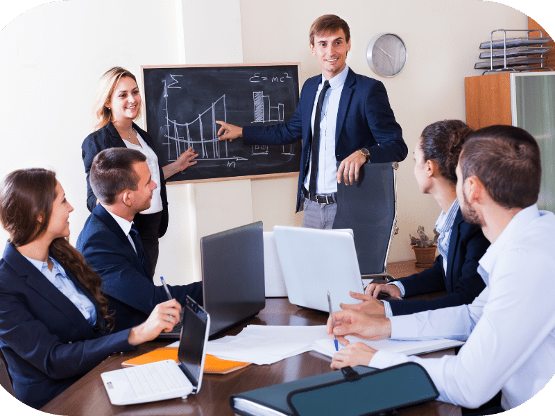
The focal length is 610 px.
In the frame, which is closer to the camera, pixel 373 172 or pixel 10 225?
pixel 10 225

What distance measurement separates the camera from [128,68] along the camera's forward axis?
280 cm

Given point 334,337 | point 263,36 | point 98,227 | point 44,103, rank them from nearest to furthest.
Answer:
point 334,337 → point 98,227 → point 44,103 → point 263,36

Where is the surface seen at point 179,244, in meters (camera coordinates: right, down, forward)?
(-0.47, 0.17, 2.91)

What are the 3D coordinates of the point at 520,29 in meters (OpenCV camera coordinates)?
(1.20, -0.88, 3.03)

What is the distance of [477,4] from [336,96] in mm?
945

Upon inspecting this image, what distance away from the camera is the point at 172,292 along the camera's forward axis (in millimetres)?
2179

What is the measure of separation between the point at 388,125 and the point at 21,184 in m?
1.78

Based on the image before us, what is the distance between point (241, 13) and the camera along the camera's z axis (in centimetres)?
296

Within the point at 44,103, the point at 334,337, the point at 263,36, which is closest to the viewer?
the point at 334,337

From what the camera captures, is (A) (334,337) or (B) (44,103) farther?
(B) (44,103)

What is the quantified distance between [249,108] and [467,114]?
1150mm

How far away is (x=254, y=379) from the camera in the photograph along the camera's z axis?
4.80 ft

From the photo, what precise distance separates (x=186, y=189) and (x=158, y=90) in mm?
493

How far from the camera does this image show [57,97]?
2587 millimetres

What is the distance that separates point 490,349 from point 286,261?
2.88ft

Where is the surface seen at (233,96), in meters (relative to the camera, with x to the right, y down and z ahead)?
(-0.22, -0.57, 3.12)

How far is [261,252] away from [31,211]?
744mm

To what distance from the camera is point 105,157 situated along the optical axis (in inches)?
88.6

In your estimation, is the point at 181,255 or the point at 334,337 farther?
the point at 181,255

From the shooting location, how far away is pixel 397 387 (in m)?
1.32

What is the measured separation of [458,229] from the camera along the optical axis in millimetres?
1926

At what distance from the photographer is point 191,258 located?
9.54 ft
